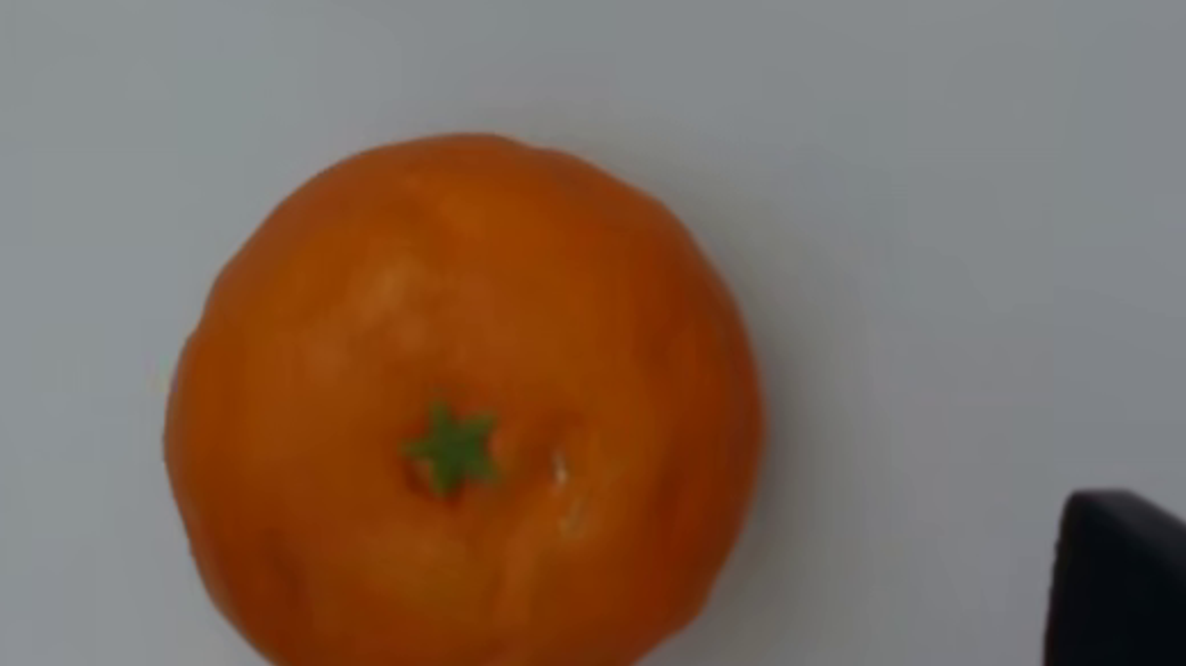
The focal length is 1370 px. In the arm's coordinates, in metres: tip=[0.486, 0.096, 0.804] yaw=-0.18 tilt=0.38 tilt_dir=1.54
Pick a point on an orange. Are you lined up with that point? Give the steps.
Orange: at (466, 420)
Where the gripper would land: (524, 503)
Offset right in the picture ≈ -0.006 m
Offset up in the picture ≈ 0.008 m
Picture right, in the arm's axes = (cos(yaw), sin(yaw)) = (cos(-0.18), sin(-0.18)) = (0.984, -0.179)
Picture up, in the arm's axes = (-sin(yaw), cos(yaw)) = (0.179, 0.984)
Move = offset right × picture right + offset up × picture up = -0.006 × (0.984, -0.179) + 0.008 × (0.179, 0.984) = (-0.004, 0.009) m
Target = tip + move = (0.486, 0.096) + (-0.004, 0.009) = (0.482, 0.105) m
Length of the move = √((-0.004)² + 0.009²) = 0.010 m
Lined up (within 0.02 m)? 0.010 < 0.02, so yes
